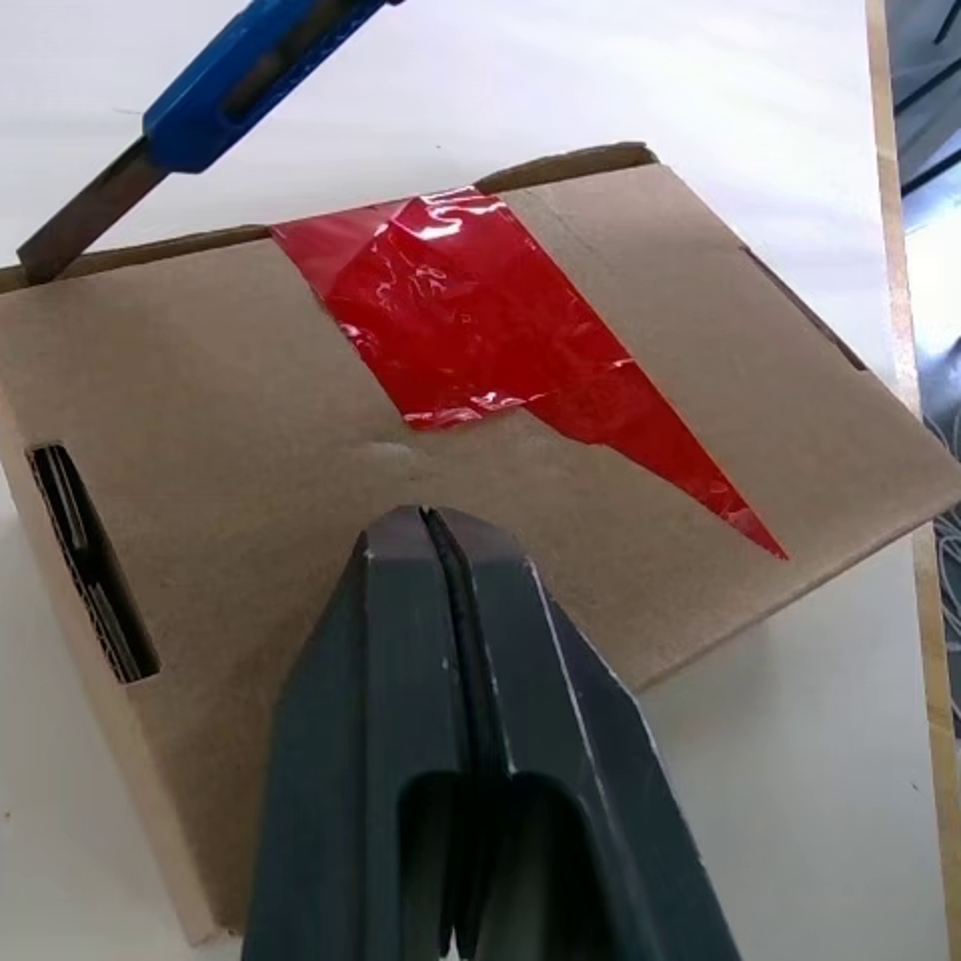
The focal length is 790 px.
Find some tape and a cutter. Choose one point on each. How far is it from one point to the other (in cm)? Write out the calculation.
Tape: pixel (501, 331), depth ≈ 13.9 cm
Cutter: pixel (251, 67), depth ≈ 10.2 cm
Difference across the image ≈ 4.8 cm
Depth difference = 13.9 - 10.2 = 3.7 cm
Distance = sqrt(difference across the image^2 + depth difference^2) = sqrt(4.8^2 + 3.7^2) = 6.1 cm
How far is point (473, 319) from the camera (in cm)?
13.9
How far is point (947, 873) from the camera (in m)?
0.165
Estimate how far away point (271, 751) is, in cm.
6.2
